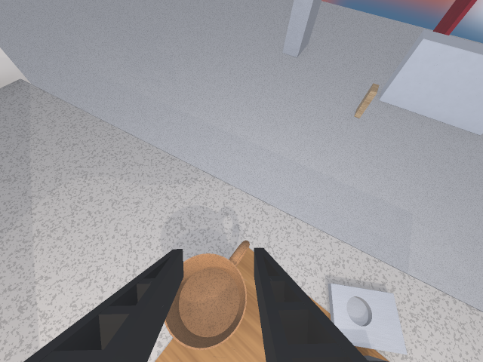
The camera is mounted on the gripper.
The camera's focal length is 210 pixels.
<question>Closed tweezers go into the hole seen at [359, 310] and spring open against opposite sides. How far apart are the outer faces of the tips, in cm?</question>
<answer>approx. 3.4 cm</answer>
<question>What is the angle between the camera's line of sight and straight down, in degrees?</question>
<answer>approx. 33°</answer>
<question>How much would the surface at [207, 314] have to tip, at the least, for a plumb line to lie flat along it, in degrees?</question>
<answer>approx. 90°</answer>
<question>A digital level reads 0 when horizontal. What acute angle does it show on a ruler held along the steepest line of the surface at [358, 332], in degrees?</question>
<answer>approx. 0°</answer>
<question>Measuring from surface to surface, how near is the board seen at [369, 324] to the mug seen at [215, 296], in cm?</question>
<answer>approx. 12.4 cm</answer>
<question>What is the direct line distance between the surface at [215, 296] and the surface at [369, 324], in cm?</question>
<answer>approx. 20.6 cm</answer>
